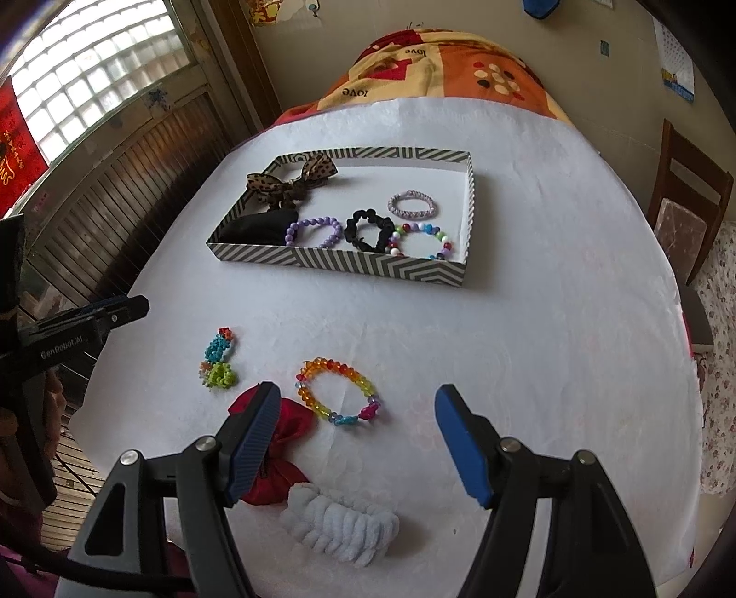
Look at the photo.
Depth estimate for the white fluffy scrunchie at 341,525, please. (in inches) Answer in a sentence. Relative to the camera, the white fluffy scrunchie at 341,525 sits at a depth of 5.7 inches.
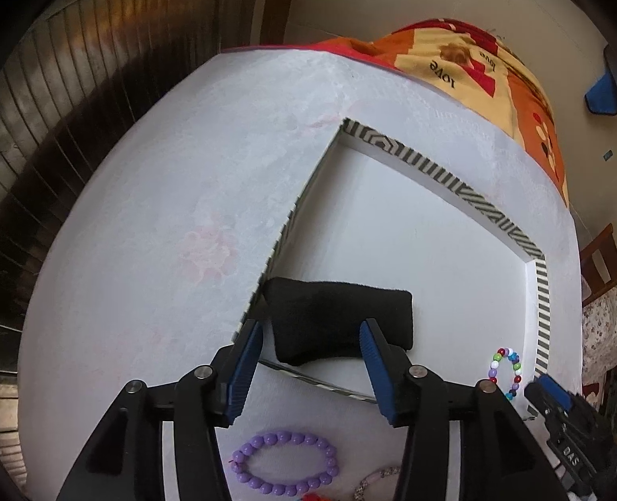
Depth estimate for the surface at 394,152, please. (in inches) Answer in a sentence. Relative to the camera, the surface at 394,152 sits at a depth of 9.0 inches.
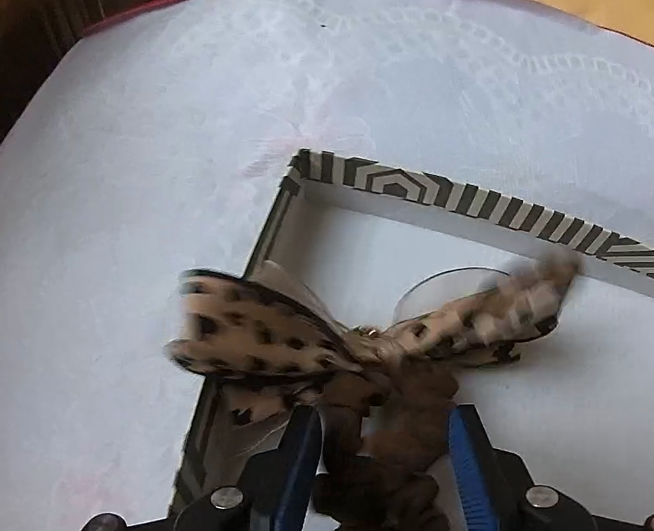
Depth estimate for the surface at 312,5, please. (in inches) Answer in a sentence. Relative to the camera, the surface at 312,5 sits at a depth of 8.3 inches.
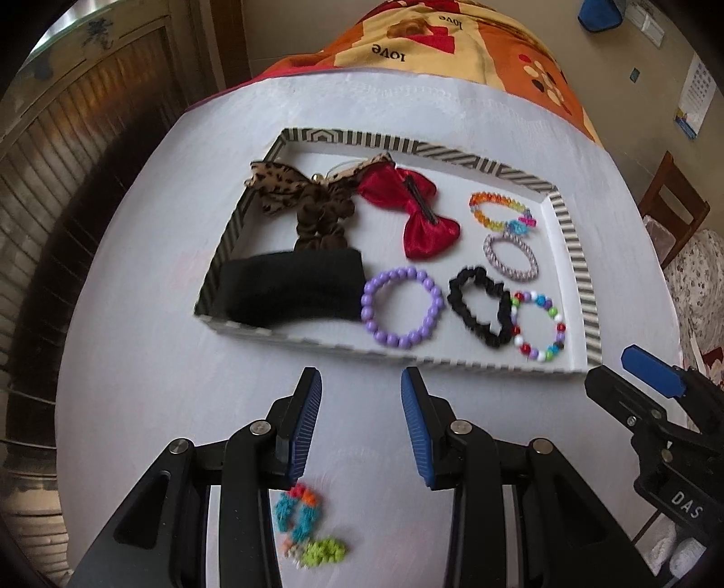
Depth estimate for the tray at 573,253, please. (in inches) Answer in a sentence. Relative to the camera, the tray at 573,253 sits at a depth of 8.9 inches.
